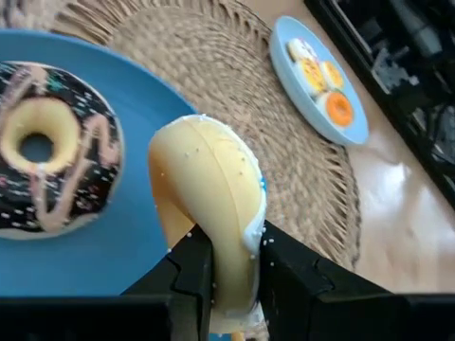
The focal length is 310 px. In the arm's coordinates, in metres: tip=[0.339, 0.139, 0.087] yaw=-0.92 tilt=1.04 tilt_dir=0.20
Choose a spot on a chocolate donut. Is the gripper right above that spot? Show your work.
Chocolate donut: pixel (22, 199)
Where the gripper would land: (134, 269)
Error right in the picture ≈ -0.063 m
Error up in the picture ≈ 0.014 m
Picture right, in the arm's axes = (cos(yaw), sin(yaw)) = (cos(-0.92), sin(-0.92)) = (0.606, -0.796)
Picture up, in the arm's axes = (-sin(yaw), cos(yaw)) = (0.796, 0.606)
Move = error right × picture right + error up × picture up = -0.063 × (0.606, -0.796) + 0.014 × (0.796, 0.606) = (-0.027, 0.059) m
Goal = tip + move = (0.339, 0.139) + (-0.027, 0.059) = (0.312, 0.198) m
Distance to move = √((-0.027)² + 0.059²) = 0.065 m
Lined up (within 0.02 m)? 0.065 ≥ 0.02, so no
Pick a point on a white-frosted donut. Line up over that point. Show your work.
White-frosted donut: pixel (208, 180)
Where the gripper would land: (134, 269)
Error right in the picture ≈ -0.023 m (measured in the arm's xy plane; from this camera angle, the point appears right of the landing spot)
Error up in the picture ≈ 0.004 m
Picture right, in the arm's axes = (cos(yaw), sin(yaw)) = (cos(-0.92), sin(-0.92)) = (0.606, -0.796)
Picture up, in the arm's axes = (-sin(yaw), cos(yaw)) = (0.796, 0.606)
Move = error right × picture right + error up × picture up = -0.023 × (0.606, -0.796) + 0.004 × (0.796, 0.606) = (-0.011, 0.021) m
Goal = tip + move = (0.339, 0.139) + (-0.011, 0.021) = (0.328, 0.160) m
Distance to move = √((-0.011)² + 0.021²) = 0.024 m
Lined up to begin with (within 0.02 m)? 0.024 ≥ 0.02, so no
